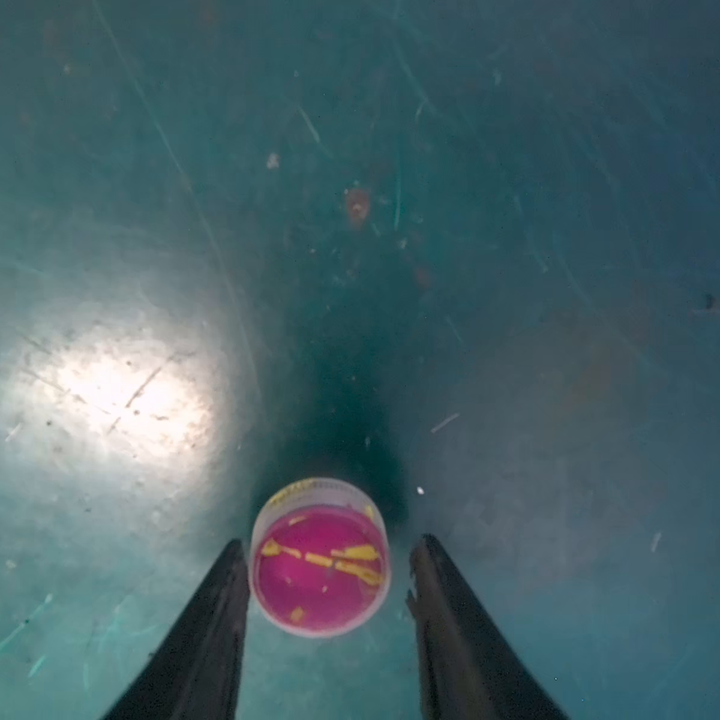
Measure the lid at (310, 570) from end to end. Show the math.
True span ≈ 2.9 cm
Opposite edges: (251, 570), (389, 570)
Span in pixels = 389 - 251 = 138 px
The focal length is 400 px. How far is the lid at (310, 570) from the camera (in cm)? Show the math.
Depth = focal length * true span / span in pixels = 400 * 2.9 / 138 = 8.4 cm
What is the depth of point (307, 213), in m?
0.086
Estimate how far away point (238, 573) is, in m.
0.088
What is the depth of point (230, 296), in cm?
8.9
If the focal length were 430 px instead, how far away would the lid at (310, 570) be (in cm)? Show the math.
Depth = focal length * true span / span in pixels = 430 * 2.9 / 138 = 9.0 cm
